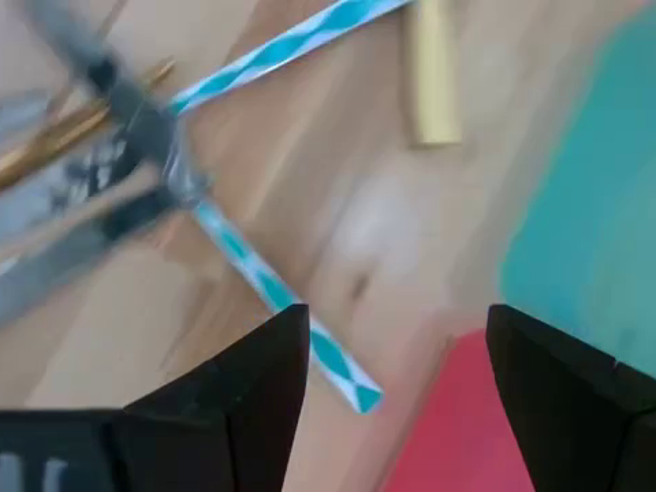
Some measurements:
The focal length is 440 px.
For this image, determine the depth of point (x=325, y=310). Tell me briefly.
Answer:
Somewhere near 8 inches.
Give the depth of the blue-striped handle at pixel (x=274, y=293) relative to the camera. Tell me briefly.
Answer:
Somewhere near 8 inches.
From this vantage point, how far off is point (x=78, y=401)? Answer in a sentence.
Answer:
I'd say 8 inches.
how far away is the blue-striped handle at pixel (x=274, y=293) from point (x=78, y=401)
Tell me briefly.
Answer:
Estimated: 4 inches.
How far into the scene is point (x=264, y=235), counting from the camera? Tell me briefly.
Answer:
About 8 inches.
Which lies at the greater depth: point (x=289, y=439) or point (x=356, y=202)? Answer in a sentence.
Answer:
Point (x=356, y=202) is more distant.
